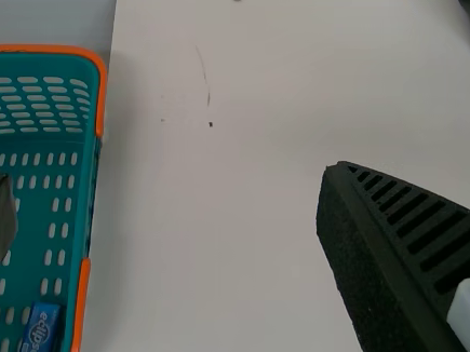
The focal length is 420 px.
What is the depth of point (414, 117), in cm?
50.6
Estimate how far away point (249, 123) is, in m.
0.50
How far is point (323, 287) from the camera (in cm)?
41.6
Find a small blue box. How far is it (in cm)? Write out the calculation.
Location: (39, 337)
Edges: (23, 334), (51, 341)
Apparent size = sqrt((51 - 23)^2 + (341 - 334)^2) = 29 px
Real size: about 3.6 cm
Distance from the camera = focal length * real size / apparent size = 420 * 3.6 / 29 = 52.1 cm
